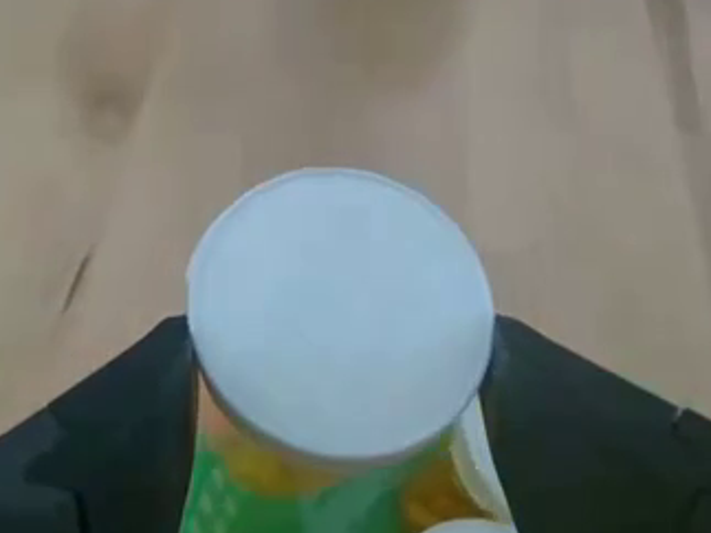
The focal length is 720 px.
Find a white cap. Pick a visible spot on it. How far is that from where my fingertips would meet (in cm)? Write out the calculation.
Where the fingertips would meet: at (331, 368), depth ≈ 10.9 cm
White cap: at (340, 305), depth ≈ 10.4 cm
Ahead = object depth - fingertip depth = 10.4 - 10.9 = -0.5 cm
Right of the fingertips ≈ 0.1 cm
Down from the fingertips ≈ -1.0 cm
Straight-line distance = √(ahead² + right² + down²) = √((-0.5)² + 0.1² + (-1.0)²) = 1.1 cm
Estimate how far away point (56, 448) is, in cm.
6.7
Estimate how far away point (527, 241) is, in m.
0.280
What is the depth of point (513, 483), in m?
0.089
